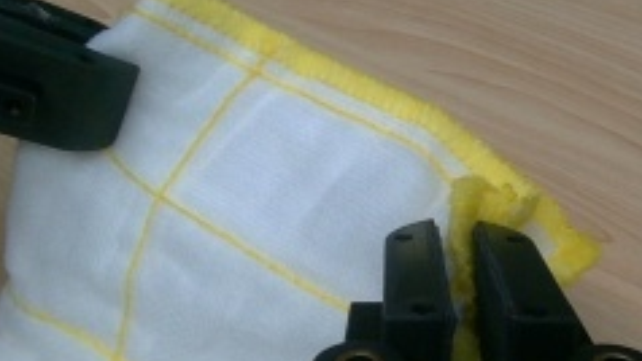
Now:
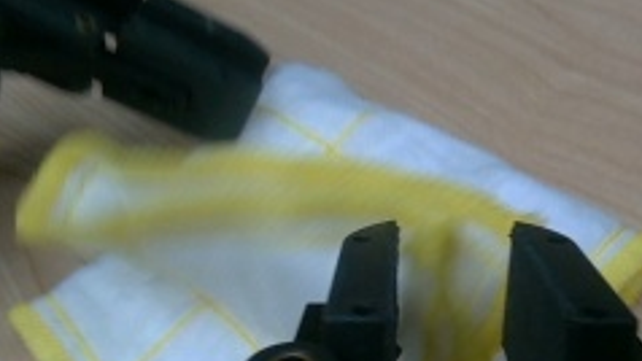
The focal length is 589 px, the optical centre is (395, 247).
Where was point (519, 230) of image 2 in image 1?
on the gripper
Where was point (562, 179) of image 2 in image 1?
out of view
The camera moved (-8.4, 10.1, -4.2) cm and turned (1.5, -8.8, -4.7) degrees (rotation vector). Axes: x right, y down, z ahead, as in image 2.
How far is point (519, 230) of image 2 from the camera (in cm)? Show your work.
Match in image 1: it moves with the camera, so can't triangulate
Estimated depth ≈ 9.8 cm
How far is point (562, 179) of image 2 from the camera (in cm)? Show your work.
Match in image 1: out of view, so can't triangulate
Estimated depth ≈ 20.2 cm
